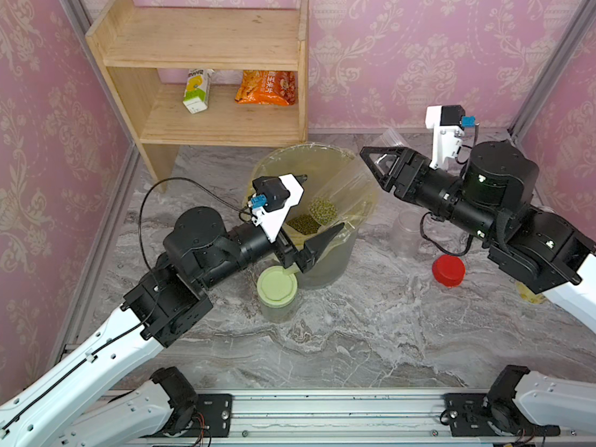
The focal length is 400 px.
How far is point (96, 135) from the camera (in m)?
1.063
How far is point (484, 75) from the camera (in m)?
1.106
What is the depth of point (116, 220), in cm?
105.6
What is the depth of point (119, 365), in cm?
44.6
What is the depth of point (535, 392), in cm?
61.3
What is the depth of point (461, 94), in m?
1.162
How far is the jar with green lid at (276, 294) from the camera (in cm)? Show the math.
Real span ≈ 7.7 cm
Endpoints: (256, 294), (296, 294)
Apparent span = 296 − 256 = 40 px
Distance from the camera = focal length × real span / apparent span = 400 × 7.7 / 40 = 77.0 cm
